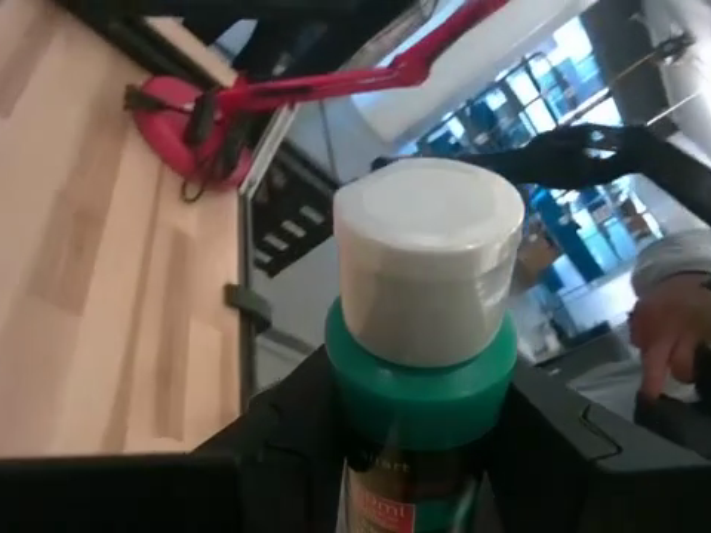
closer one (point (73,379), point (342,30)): Point (73,379)
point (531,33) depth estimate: 416.3 cm
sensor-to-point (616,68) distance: 431.3 cm
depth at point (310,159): 78.0 cm
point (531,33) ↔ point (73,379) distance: 472.6 cm
